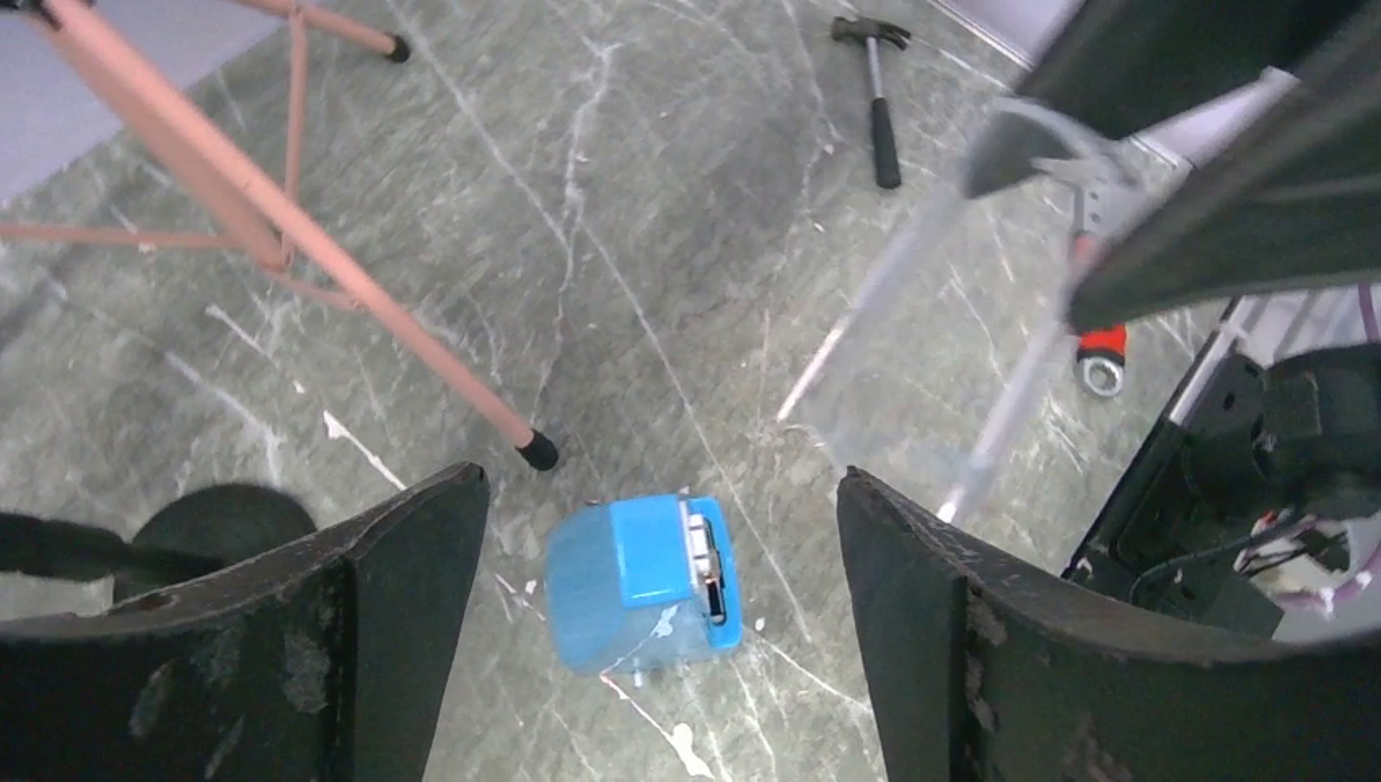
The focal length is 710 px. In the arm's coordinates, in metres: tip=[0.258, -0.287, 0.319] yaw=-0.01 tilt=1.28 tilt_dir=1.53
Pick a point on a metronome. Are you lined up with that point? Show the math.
Metronome: at (652, 562)
Where the gripper would land if lowered vertically: (643, 560)
Offset right in the picture: about 0.003 m
Offset up in the picture: about -0.001 m
Picture right, in the arm's axes = (cos(yaw), sin(yaw)) = (cos(-0.01), sin(-0.01)) = (1.000, -0.010)
Picture up, in the arm's axes = (-sin(yaw), cos(yaw)) = (0.010, 1.000)
Move = offset right * picture right + offset up * picture up = 0.003 * (1.000, -0.010) + (-0.001) * (0.010, 1.000) = (0.003, -0.001) m
New position = tip + move = (0.258, -0.287) + (0.003, -0.001) = (0.261, -0.288) m
Distance to move = sqrt(0.003^2 + (-0.001)^2) = 0.003 m
Lined up (within 0.02 m)? 0.003 < 0.02, so yes
